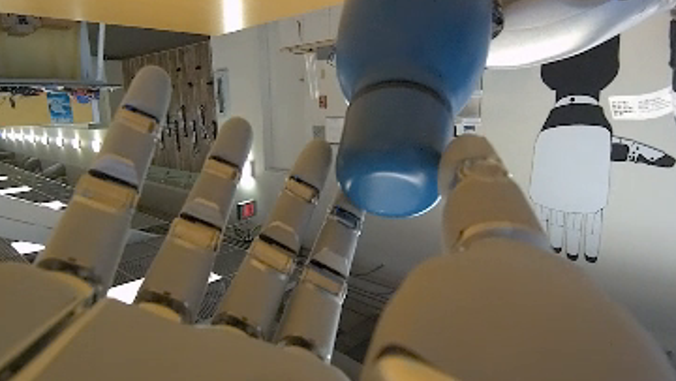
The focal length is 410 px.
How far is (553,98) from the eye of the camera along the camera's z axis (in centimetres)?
481.1

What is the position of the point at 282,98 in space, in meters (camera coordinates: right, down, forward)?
(-0.835, -1.211, 6.110)

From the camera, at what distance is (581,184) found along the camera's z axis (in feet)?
15.395

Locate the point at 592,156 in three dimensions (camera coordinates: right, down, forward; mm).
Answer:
(2583, -294, 4615)

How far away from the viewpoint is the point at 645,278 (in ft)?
14.782

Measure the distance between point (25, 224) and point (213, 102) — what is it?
3.228 meters

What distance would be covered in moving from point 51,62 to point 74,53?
0.913 ft

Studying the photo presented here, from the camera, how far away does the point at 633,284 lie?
4550 millimetres

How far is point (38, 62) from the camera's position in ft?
15.173

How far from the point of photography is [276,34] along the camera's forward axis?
19.834 feet

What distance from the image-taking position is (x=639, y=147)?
4.438 m

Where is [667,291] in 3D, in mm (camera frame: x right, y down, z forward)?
(3250, 959, 4429)

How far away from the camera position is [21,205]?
15.622ft

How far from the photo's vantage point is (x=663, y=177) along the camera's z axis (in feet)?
14.287
